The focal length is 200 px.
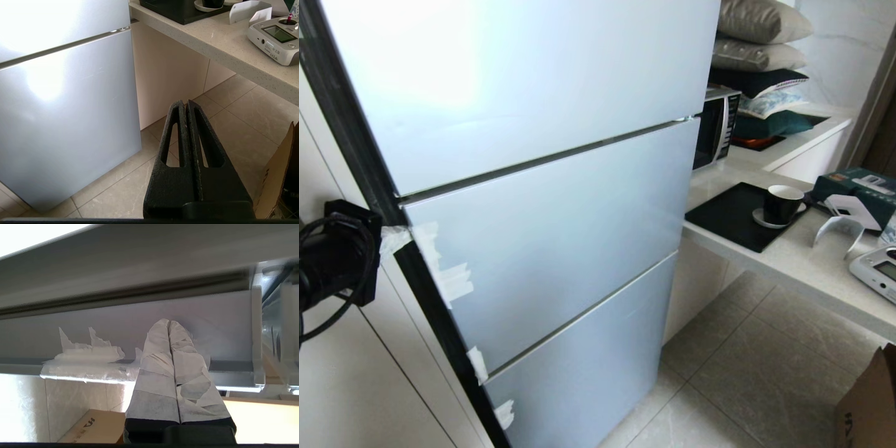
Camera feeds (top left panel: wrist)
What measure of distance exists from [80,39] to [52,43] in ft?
0.286

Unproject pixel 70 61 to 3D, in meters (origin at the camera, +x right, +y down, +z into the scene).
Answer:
(-0.255, -0.165, 0.683)

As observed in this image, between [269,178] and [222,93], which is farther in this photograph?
[222,93]

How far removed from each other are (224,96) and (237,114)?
0.209 m

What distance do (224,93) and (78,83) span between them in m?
1.257

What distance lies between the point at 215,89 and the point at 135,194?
3.475 feet

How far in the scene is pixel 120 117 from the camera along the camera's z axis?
0.973 metres

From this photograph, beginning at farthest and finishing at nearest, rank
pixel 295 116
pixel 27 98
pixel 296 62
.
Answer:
pixel 295 116 > pixel 27 98 > pixel 296 62

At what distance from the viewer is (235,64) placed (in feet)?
1.645

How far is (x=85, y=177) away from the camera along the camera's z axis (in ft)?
3.517

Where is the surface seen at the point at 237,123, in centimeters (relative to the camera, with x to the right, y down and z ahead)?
(65.4, 8.2, 143.0)

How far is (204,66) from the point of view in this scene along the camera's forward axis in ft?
4.318

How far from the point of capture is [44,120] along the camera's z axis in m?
0.746

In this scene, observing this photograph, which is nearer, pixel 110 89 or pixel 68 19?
pixel 68 19

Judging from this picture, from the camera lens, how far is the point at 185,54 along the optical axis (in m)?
1.131

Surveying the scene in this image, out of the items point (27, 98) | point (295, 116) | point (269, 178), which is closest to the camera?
point (27, 98)

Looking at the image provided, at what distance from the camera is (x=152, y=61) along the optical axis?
1.002 m

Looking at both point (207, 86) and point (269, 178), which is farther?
point (207, 86)

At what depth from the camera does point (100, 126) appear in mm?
928

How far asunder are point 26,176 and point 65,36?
58.0 centimetres

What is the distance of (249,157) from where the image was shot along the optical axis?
4.083 feet

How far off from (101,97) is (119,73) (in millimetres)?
126

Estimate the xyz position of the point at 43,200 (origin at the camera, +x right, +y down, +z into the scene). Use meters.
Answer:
(-0.495, 0.415, 0.983)
